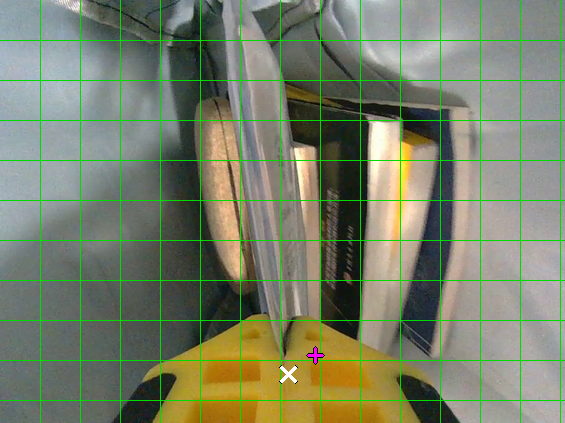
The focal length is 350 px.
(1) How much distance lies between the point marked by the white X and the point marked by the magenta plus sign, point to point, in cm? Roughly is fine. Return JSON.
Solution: {"result_cm": 1}
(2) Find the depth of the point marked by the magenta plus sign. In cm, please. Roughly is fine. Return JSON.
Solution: {"result_cm": 7}
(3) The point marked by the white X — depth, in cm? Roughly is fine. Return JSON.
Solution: {"result_cm": 6}
